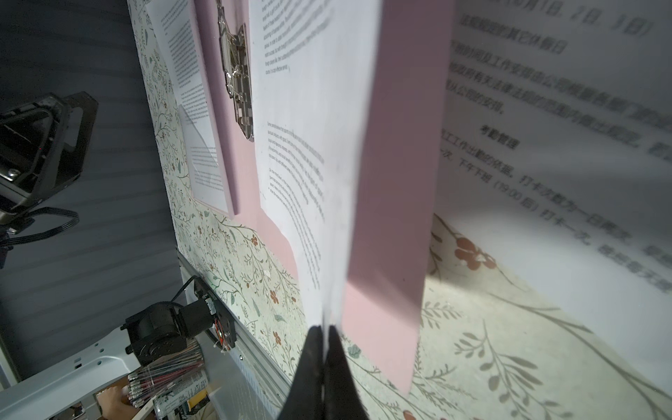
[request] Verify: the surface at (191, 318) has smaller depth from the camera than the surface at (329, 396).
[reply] No
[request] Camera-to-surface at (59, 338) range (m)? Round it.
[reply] About 0.59 metres
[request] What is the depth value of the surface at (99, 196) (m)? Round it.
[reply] About 0.59 metres
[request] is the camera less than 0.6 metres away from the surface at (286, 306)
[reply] Yes
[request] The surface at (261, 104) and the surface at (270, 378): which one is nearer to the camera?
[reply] The surface at (261, 104)
